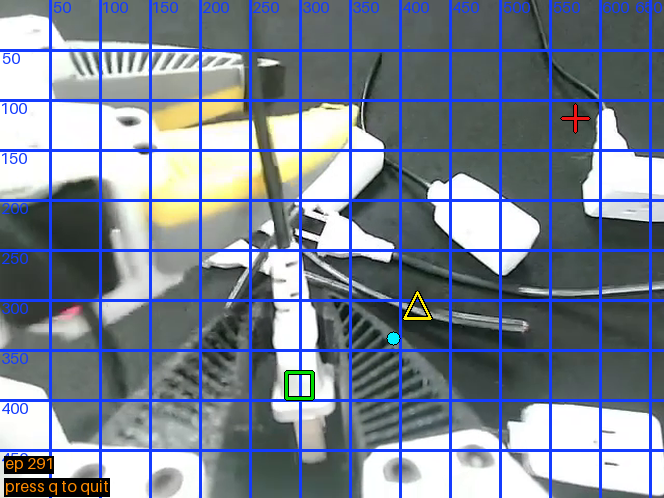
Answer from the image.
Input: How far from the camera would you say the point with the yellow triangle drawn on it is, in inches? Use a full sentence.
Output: The point with the yellow triangle drawn on it is at a depth of 9.2 inches.
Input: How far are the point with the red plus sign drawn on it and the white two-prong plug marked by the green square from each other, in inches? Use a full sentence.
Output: The real-world distance between the point with the red plus sign drawn on it and the white two-prong plug marked by the green square is approximately 9.6 inches.
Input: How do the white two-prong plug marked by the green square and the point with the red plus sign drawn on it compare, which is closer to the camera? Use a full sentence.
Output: In the depth comparison of the white two-prong plug marked by the green square and the point with the red plus sign drawn on it, the closer one is the white two-prong plug marked by the green square.
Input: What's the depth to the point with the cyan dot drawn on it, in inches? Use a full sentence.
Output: The point with the cyan dot drawn on it appears at a camera distance of 4.2 inches.
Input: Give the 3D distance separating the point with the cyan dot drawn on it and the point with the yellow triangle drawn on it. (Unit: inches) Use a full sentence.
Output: The real-world distance between the point with the cyan dot drawn on it and the point with the yellow triangle drawn on it is approximately 5.2 inches.
